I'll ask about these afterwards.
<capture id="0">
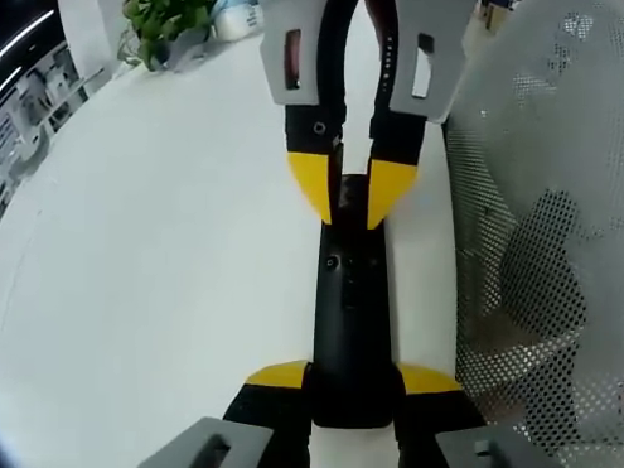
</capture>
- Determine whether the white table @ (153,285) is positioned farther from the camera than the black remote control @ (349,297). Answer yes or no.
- Yes.
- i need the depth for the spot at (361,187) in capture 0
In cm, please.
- 17.2 cm.
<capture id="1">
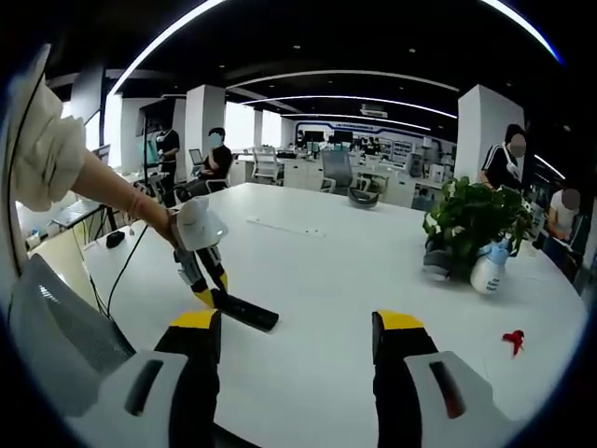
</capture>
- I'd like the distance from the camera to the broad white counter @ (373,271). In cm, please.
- 47.4 cm.
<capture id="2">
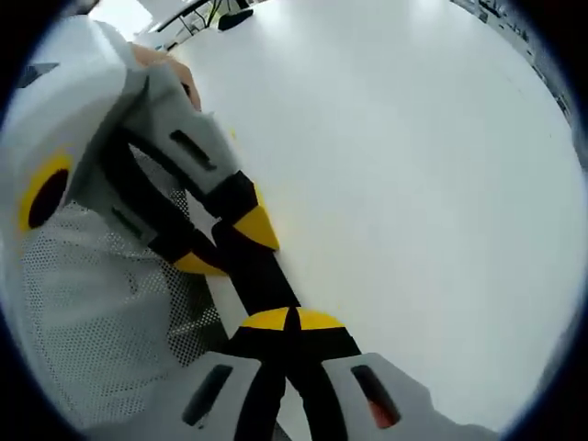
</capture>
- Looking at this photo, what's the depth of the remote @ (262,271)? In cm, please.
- 13.8 cm.
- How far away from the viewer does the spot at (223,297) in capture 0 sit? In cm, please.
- 15.8 cm.
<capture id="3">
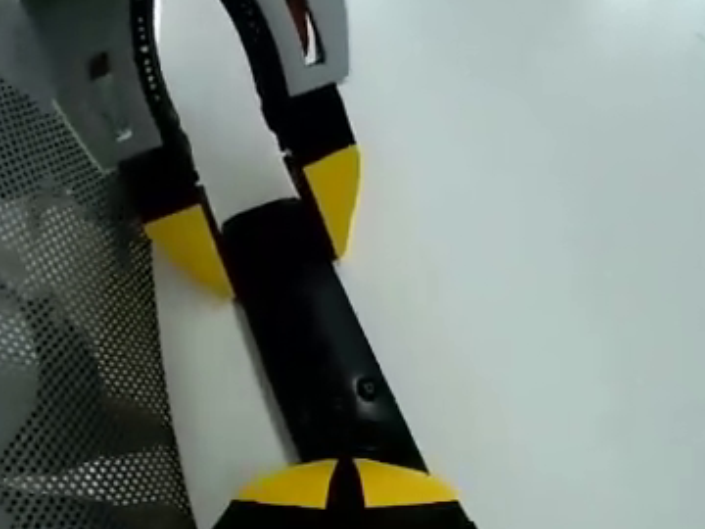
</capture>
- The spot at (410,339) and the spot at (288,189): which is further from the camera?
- The spot at (288,189).
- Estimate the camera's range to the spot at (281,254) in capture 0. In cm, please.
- 16.8 cm.
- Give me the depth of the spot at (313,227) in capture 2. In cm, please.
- 14.6 cm.
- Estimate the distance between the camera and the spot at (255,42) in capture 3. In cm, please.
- 11.0 cm.
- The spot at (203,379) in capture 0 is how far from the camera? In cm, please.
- 13.1 cm.
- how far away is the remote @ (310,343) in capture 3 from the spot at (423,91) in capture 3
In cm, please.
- 15.9 cm.
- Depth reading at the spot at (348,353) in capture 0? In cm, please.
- 12.0 cm.
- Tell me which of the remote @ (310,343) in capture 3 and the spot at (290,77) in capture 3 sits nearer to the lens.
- The spot at (290,77) in capture 3.
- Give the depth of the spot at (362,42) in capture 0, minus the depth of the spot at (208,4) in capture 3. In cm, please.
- 10.1 cm.
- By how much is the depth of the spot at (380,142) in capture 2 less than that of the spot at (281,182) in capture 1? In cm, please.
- 293.2 cm.
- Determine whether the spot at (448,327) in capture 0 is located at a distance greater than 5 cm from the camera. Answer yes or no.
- Yes.
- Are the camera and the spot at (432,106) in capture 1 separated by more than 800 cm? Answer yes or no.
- No.
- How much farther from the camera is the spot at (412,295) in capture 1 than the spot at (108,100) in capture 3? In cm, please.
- 28.2 cm.
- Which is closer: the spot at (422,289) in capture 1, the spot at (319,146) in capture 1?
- The spot at (422,289) in capture 1.
